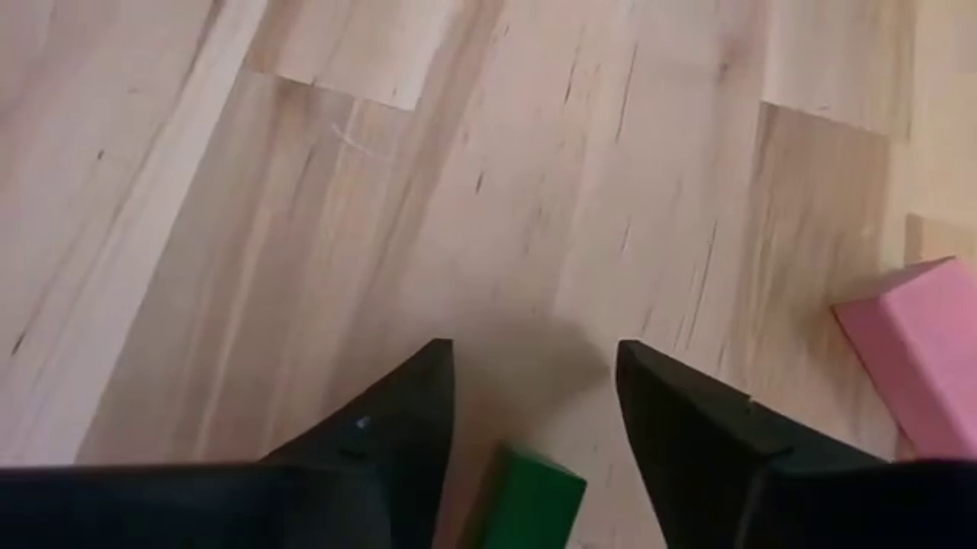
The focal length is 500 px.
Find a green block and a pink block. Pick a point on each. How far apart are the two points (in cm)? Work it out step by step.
Green block: at (525, 496), depth ≈ 9.2 cm
Pink block: at (916, 359), depth ≈ 9.8 cm
Difference across the image ≈ 8.2 cm
Depth difference = 9.8 − 9.2 = 0.6 cm
Total distance = √(difference across the image² + depth difference²) = √(8.2² + 0.6²) = 8.2 cm
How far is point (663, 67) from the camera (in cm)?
11.6
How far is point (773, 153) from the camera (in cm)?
11.5
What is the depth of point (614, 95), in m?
0.114
